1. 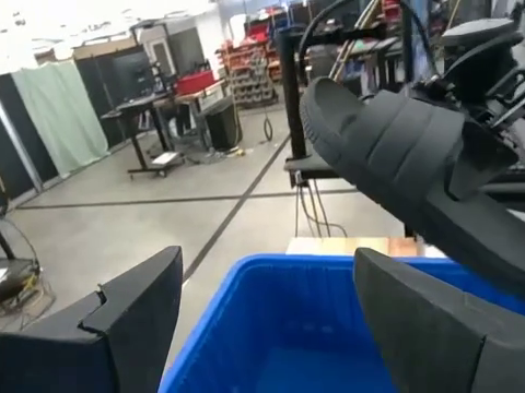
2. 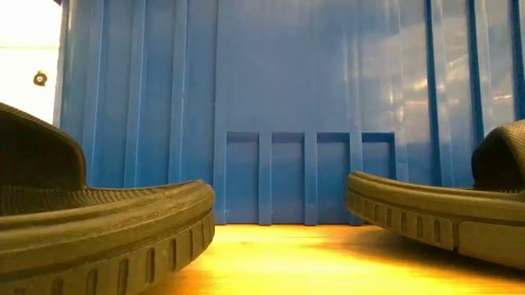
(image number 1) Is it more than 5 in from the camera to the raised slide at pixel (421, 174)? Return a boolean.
true

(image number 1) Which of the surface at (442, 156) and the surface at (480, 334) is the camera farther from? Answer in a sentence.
The farther one is the surface at (442, 156).

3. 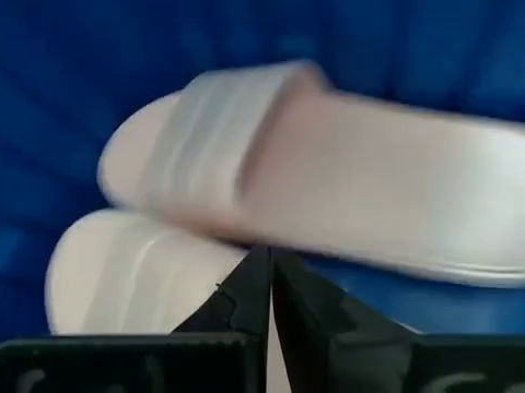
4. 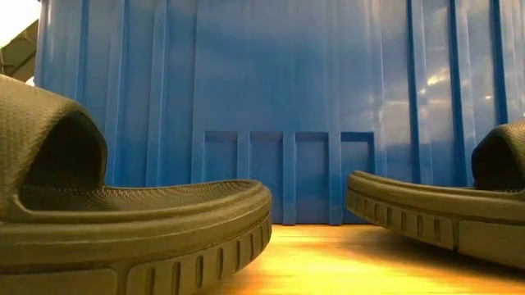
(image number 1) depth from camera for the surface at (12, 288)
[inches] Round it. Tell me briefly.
About 103 in.

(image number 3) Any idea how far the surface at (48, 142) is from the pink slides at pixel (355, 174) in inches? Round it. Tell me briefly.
approx 7 in

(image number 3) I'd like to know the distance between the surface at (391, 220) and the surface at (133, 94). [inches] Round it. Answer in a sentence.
It's about 7 in.

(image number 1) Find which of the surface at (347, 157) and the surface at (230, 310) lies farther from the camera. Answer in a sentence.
I'd go with the surface at (230, 310).

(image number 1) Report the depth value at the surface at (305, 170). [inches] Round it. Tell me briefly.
Approximately 44 in.

